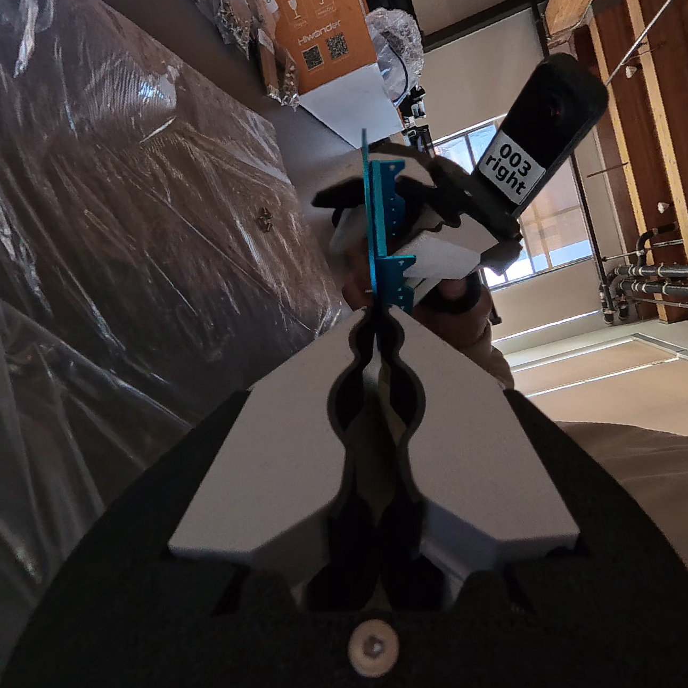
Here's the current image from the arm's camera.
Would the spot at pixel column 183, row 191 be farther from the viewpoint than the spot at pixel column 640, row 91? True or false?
false
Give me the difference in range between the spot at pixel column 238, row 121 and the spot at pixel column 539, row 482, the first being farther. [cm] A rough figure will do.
around 21 centimeters
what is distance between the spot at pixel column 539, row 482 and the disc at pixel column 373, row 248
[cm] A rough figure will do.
around 8 centimeters
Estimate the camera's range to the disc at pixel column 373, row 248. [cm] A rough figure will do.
around 13 centimeters
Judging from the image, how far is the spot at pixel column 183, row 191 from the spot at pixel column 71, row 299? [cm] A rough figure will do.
around 9 centimeters
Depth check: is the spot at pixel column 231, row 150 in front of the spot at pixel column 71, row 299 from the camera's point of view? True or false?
false
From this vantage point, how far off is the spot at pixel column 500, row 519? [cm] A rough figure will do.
around 7 centimeters
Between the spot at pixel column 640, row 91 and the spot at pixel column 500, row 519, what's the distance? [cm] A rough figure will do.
around 647 centimeters
